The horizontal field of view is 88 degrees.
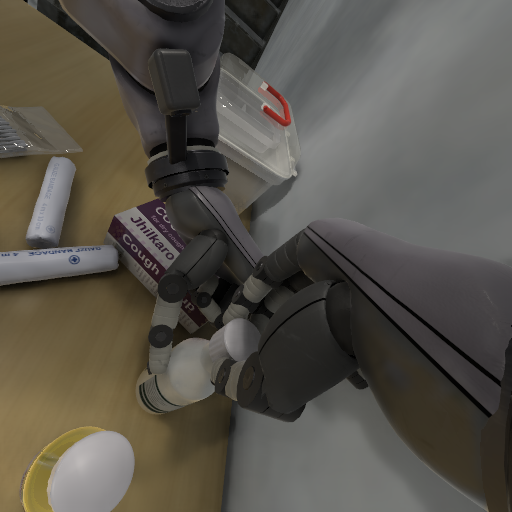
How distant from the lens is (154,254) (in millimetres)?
263

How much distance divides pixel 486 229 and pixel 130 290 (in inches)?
11.87

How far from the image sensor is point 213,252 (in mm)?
187

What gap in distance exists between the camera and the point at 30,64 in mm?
363

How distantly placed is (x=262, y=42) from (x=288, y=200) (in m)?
1.94

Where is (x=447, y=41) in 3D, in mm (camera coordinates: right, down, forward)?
(183, -205, 252)

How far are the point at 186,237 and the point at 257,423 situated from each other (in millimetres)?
181

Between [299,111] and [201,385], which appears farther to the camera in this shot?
[299,111]

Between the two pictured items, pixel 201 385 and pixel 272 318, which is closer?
pixel 272 318

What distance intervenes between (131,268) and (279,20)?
197.0cm

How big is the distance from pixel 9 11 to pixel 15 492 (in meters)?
0.60

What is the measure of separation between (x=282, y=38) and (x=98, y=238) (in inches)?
52.05

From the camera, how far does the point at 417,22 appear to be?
0.31m

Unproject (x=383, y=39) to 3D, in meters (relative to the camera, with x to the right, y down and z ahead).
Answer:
(0.176, -0.299, 0.363)

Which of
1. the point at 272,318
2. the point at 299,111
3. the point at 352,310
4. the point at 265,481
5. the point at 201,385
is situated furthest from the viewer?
the point at 299,111

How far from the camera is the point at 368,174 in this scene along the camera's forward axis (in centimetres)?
26.4

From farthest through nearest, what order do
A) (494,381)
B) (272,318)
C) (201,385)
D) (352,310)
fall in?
(201,385), (272,318), (352,310), (494,381)

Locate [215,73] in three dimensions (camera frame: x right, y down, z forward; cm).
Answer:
(-2.9, -12.9, 18.6)

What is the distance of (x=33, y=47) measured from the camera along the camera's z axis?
0.38 meters

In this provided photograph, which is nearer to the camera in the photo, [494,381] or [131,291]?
[494,381]

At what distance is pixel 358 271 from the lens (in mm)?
73

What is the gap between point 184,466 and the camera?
0.23 meters

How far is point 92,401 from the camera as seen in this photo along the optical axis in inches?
8.42
